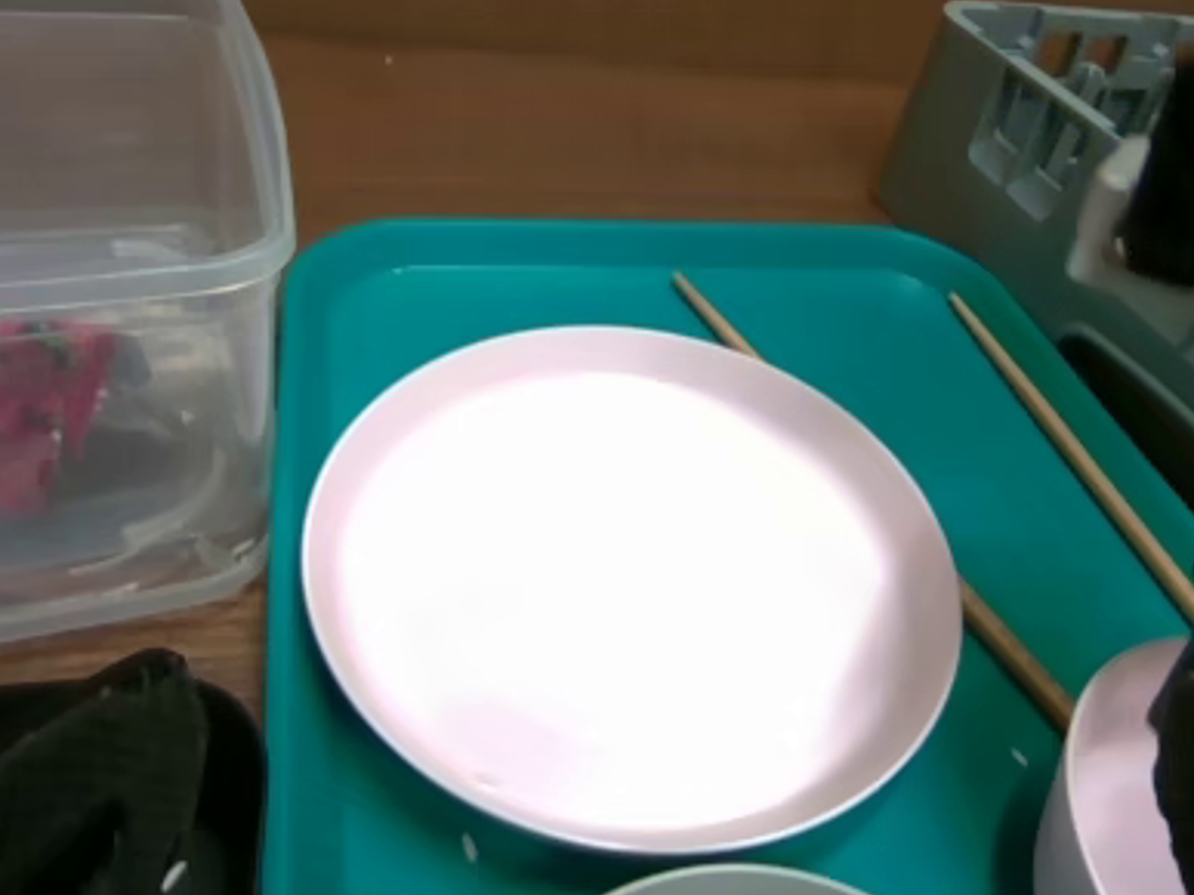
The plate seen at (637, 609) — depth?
Depth: 11.3 in.
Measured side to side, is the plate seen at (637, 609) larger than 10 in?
No.
